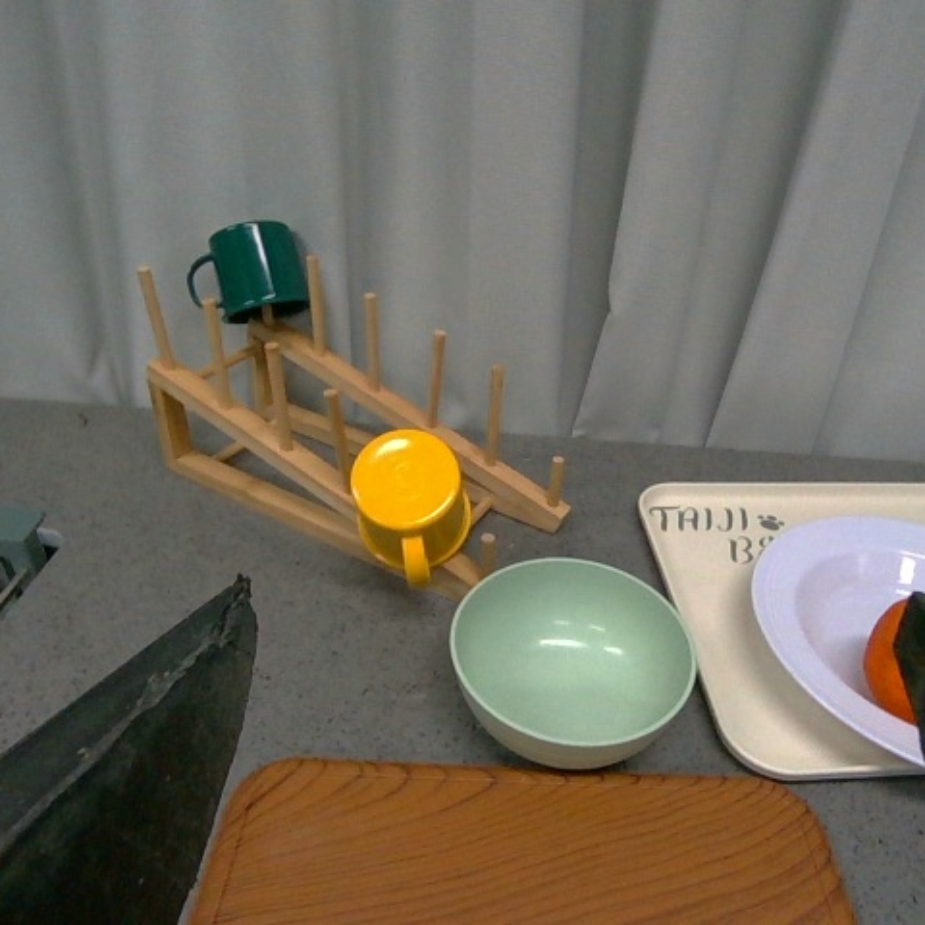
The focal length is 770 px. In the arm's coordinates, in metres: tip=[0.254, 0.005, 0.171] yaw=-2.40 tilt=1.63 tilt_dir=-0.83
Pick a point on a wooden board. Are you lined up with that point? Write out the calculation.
Wooden board: pixel (519, 848)
Where the gripper would land, going straight down: below the image
Gap right in the image ≈ 0.007 m
Gap up in the image ≈ 0.166 m
Image right, in the arm's axes = (cos(yaw), sin(yaw)) = (cos(-2.40), sin(-2.40)) = (-0.737, -0.675)
Image up, in the arm's axes = (-sin(yaw), cos(yaw)) = (0.675, -0.737)
Move = gap right × image right + gap up × image up = 0.007 × (-0.737, -0.675) + 0.166 × (0.675, -0.737) = (0.107, -0.127) m
Target = tip + move = (0.254, 0.005) + (0.107, -0.127) = (0.361, -0.122) m
Distance to move = √(0.107² + (-0.127)²) = 0.166 m
Lined up (within 0.02 m)? 0.166 ≥ 0.02, so no
